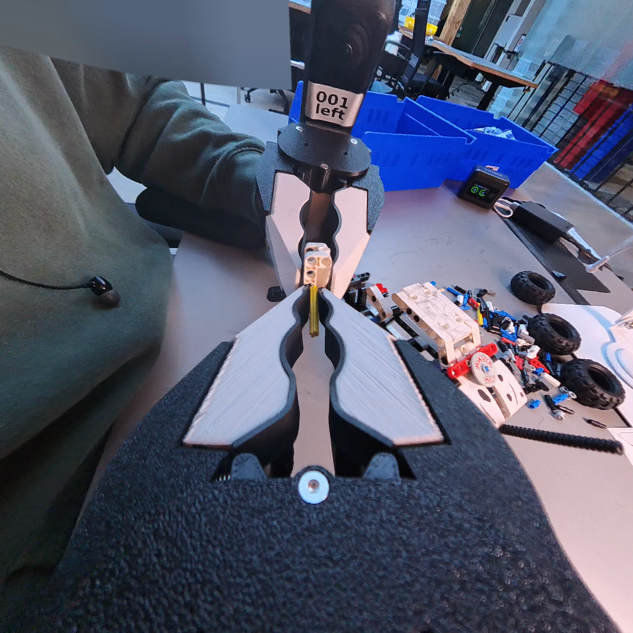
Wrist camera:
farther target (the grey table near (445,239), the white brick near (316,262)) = the grey table
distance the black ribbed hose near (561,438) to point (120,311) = 29.6 cm
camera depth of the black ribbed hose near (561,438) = 15.8 cm
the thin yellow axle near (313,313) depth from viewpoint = 13.6 cm
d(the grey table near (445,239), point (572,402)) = 28.1 cm
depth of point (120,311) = 18.8 cm
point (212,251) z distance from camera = 31.1 cm
